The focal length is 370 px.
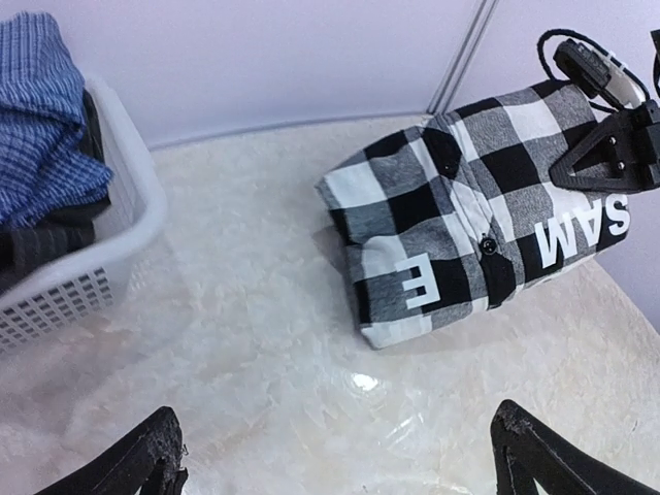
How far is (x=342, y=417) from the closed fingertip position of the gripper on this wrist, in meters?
0.167

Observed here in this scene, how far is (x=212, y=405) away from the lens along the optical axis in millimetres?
225

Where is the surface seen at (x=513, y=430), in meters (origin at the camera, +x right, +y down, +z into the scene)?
(0.048, 0.048, 0.080)

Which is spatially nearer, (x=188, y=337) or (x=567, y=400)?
(x=188, y=337)

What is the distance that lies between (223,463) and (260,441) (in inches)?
1.17

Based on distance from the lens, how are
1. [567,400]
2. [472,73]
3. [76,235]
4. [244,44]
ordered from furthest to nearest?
[472,73] > [244,44] > [567,400] > [76,235]

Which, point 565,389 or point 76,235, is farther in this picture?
point 565,389

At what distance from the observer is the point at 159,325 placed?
0.253 meters

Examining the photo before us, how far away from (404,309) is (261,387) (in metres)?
0.117

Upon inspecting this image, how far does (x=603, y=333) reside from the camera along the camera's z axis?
1.276ft

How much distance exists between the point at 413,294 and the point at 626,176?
203 millimetres

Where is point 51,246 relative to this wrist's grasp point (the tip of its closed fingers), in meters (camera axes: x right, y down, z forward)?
(-0.142, -0.051, 0.052)

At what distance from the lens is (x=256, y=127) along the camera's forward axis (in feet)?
1.625

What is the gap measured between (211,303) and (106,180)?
126 millimetres

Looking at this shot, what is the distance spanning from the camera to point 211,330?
264mm

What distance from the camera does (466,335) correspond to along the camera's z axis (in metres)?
0.328

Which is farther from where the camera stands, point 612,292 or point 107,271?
point 612,292

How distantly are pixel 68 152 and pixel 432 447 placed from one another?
33.5 cm

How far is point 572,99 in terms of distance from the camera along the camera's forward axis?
246mm

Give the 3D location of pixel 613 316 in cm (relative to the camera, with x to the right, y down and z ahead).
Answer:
(41.9, 10.1, 42.2)

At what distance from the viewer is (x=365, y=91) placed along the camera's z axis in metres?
0.582

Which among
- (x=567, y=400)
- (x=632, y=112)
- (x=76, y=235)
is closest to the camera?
(x=76, y=235)

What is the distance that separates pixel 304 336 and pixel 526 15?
0.690m

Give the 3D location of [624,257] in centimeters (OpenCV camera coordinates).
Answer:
(52.4, 1.6, 50.4)

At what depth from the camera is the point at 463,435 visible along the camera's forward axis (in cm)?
25.5

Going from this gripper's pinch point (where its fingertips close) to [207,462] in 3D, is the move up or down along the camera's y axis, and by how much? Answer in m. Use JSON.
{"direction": "down", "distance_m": 0.087}

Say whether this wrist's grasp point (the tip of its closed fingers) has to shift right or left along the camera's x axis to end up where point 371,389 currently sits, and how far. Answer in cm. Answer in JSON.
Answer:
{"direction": "right", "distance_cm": 3.0}
